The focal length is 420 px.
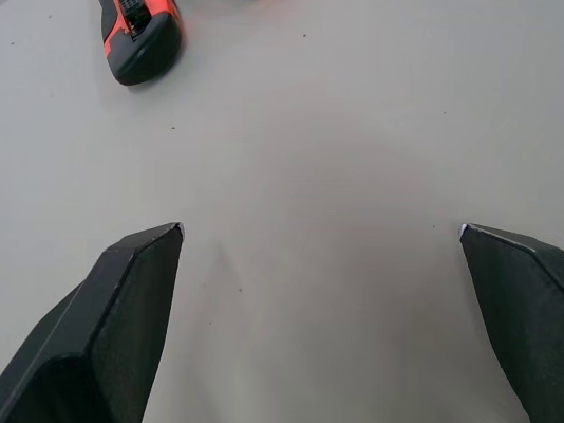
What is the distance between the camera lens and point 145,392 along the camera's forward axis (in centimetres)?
7.5

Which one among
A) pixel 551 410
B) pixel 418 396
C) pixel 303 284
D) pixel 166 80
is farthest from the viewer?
pixel 166 80

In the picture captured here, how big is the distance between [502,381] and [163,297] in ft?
0.238

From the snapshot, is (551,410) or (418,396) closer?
(551,410)

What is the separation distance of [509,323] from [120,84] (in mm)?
187

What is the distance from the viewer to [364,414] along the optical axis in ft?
0.300

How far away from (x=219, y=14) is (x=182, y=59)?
1.17 inches

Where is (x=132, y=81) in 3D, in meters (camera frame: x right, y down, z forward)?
(-0.068, -0.059, 0.191)

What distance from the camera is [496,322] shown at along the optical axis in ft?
0.267

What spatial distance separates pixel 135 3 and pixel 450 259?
0.617 ft

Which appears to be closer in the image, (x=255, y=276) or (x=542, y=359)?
(x=542, y=359)

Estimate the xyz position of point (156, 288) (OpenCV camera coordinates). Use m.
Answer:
(-0.024, 0.015, 0.082)

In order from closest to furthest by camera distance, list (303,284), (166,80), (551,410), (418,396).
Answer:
1. (551,410)
2. (418,396)
3. (303,284)
4. (166,80)

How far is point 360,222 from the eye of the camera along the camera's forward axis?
0.380ft

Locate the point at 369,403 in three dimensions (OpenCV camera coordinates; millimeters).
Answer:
(19, 43, 92)

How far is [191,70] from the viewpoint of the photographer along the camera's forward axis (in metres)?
0.183

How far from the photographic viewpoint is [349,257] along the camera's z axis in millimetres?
113

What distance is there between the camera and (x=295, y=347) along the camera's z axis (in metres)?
0.106

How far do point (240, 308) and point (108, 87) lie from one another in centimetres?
14.0

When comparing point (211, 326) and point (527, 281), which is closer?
point (527, 281)

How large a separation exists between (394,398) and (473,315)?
0.026m

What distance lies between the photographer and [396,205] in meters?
0.114

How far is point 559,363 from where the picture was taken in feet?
0.213
